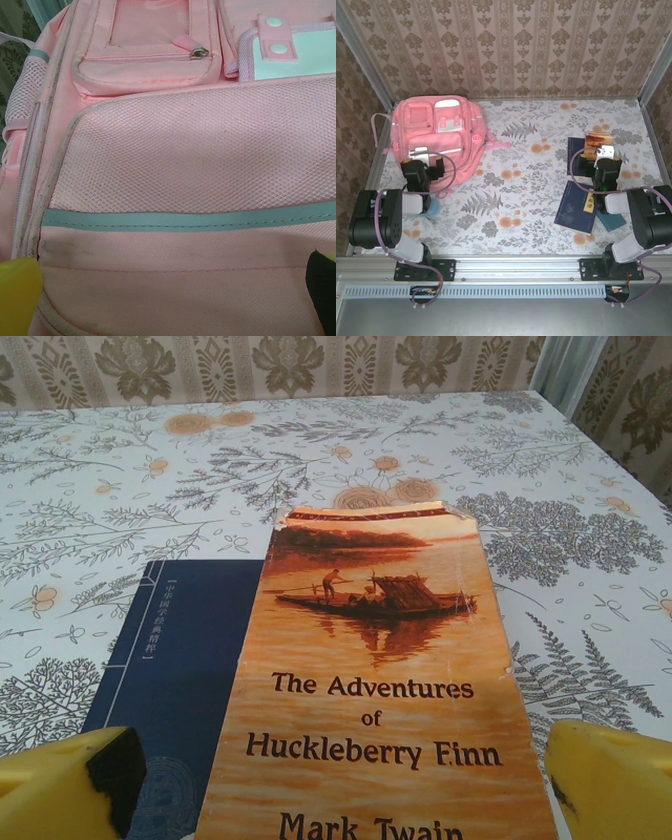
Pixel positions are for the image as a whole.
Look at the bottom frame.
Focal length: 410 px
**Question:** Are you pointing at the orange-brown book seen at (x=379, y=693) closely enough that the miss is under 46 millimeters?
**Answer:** yes

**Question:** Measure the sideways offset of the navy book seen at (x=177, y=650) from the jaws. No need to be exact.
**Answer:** Something like 74 millimeters left.

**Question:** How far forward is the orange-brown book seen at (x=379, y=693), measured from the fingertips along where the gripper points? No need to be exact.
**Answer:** About 50 millimeters.

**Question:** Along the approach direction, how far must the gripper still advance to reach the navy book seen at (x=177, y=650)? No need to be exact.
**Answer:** The navy book seen at (x=177, y=650) is 87 millimeters ahead.

